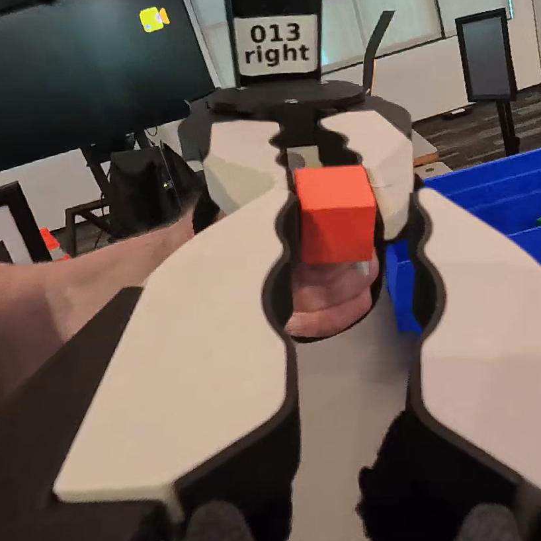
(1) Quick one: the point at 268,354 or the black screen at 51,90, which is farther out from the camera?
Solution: the black screen at 51,90
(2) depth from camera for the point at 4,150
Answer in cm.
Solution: 388.7 centimetres
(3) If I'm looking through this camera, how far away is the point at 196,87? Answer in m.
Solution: 3.674 metres
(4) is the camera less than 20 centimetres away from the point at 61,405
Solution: yes
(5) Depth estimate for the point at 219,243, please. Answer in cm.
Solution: 10.8 centimetres
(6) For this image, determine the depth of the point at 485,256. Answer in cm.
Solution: 9.7 centimetres
